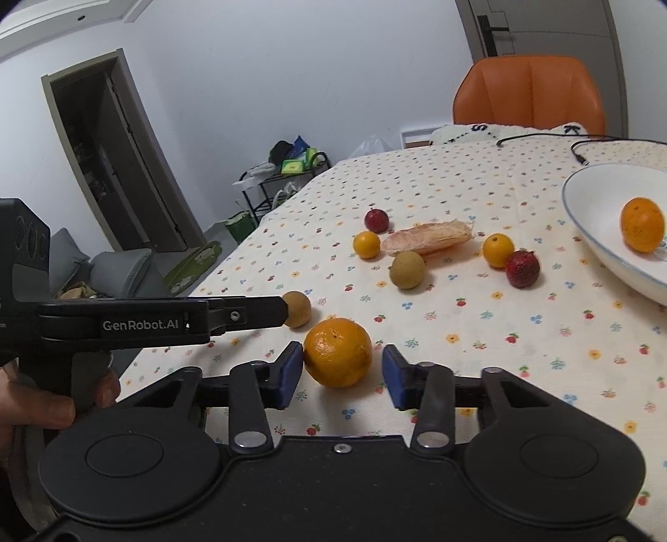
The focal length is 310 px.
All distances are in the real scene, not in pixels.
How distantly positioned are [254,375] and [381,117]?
73.77 inches

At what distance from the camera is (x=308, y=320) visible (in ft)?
0.76

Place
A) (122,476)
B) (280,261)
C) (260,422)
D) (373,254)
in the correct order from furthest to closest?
(280,261), (373,254), (260,422), (122,476)

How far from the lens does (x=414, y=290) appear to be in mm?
226

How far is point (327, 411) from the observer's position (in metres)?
0.17

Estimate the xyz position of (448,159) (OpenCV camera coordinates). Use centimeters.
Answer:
(16.3, -17.9, 43.9)

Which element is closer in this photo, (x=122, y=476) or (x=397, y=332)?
(x=122, y=476)

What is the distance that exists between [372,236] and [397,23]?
1.68 metres

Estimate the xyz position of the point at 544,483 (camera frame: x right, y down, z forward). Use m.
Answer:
(0.036, 0.037, 0.037)

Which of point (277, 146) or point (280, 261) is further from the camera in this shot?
point (277, 146)

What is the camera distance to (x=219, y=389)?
8.7cm

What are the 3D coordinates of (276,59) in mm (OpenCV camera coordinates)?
(-426, -1384, 1617)

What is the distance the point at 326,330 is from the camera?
14.6cm

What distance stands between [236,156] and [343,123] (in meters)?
0.94

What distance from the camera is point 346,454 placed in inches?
2.13

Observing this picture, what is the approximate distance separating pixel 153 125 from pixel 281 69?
4.301 feet

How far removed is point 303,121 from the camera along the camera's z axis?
1860 mm

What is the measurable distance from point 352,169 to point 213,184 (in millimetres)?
2368

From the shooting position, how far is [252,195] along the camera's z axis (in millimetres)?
2177

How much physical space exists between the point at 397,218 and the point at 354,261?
0.264 ft

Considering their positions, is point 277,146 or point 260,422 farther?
point 277,146

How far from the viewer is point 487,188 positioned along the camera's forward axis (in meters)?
0.33

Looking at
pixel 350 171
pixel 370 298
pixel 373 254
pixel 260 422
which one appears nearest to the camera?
pixel 260 422
